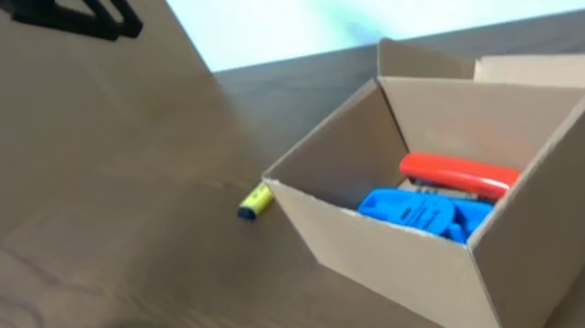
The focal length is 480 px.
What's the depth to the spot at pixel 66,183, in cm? 95.5 centimetres
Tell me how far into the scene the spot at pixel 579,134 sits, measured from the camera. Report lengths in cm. 24.4 centimetres
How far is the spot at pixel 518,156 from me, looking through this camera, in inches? 13.2 inches
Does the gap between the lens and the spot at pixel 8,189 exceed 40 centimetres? Yep
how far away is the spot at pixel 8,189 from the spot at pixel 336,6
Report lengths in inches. 25.2 inches
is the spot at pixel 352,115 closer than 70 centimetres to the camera Yep
